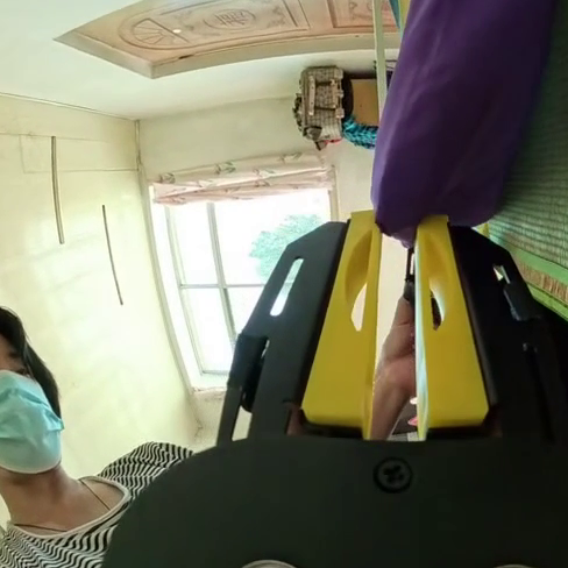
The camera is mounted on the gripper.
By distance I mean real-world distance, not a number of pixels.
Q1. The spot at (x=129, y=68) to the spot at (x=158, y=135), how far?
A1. 1.48 m.

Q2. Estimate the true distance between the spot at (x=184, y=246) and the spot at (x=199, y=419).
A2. 2.62 m.

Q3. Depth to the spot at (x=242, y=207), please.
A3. 3.70 m.

